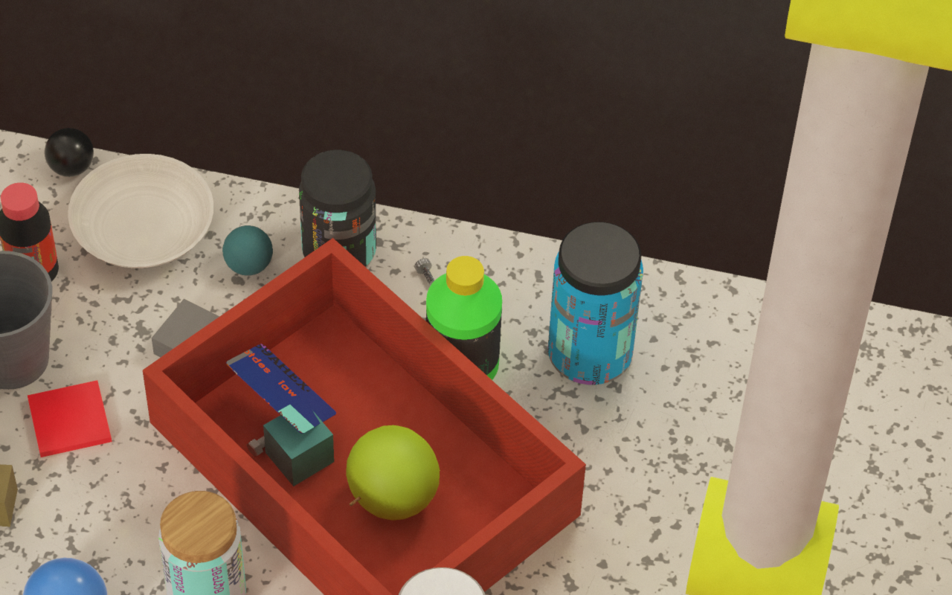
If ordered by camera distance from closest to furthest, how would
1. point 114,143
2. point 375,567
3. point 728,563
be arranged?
1. point 728,563
2. point 375,567
3. point 114,143

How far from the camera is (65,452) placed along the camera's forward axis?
2.030 metres

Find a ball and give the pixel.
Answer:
(248, 250)

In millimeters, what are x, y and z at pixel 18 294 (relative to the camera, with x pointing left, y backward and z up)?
(377, -2066, 3)

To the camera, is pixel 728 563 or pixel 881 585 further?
pixel 881 585

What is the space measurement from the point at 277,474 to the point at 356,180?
0.255m

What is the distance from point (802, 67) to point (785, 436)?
75.1 centimetres

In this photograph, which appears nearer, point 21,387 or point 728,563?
point 728,563

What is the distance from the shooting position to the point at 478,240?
2171 mm

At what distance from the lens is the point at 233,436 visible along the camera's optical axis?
2.040m

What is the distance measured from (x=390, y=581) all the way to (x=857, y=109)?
2.440 feet

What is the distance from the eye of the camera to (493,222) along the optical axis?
256.1 cm

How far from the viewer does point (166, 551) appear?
1.871 meters

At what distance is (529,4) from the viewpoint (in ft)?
7.532

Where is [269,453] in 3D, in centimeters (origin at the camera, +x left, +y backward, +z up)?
(16.7, -202.2, -12.6)

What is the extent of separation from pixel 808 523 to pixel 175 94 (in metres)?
1.044

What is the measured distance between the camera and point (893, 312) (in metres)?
2.134

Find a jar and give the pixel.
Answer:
(595, 303)

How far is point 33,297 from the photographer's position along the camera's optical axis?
2.060 metres
